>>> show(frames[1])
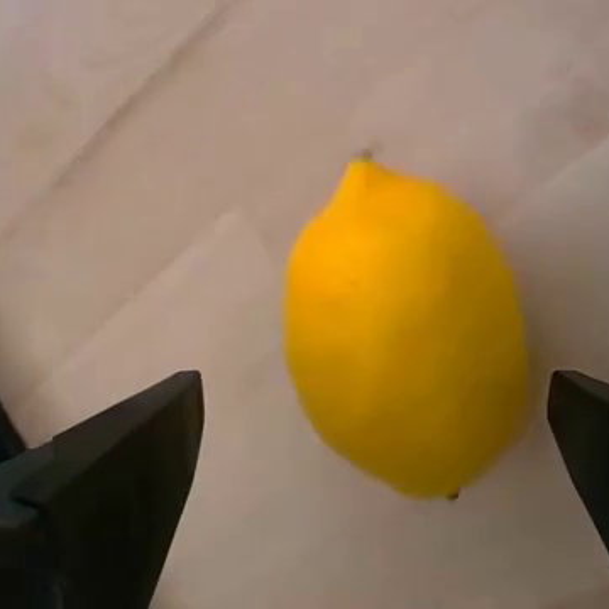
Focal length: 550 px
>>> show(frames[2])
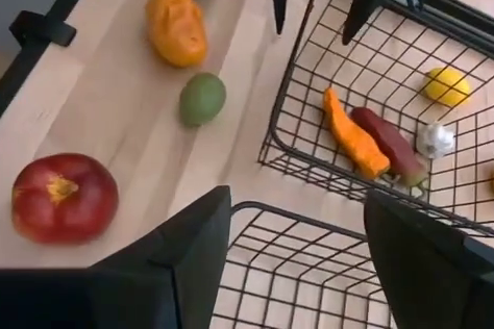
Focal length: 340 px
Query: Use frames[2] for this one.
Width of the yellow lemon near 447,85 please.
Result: It measures about 7 cm.
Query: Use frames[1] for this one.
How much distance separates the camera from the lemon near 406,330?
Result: Around 9 cm.
